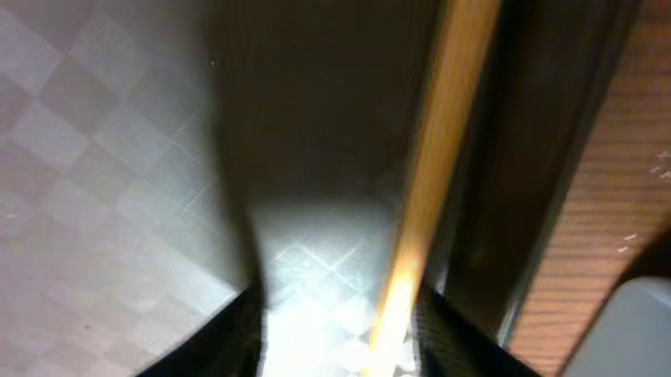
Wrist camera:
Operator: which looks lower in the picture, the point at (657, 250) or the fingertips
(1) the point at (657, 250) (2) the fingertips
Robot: 2
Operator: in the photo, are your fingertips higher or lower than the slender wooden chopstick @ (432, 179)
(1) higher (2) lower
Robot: 2
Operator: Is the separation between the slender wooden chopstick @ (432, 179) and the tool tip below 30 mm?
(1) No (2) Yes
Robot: 1
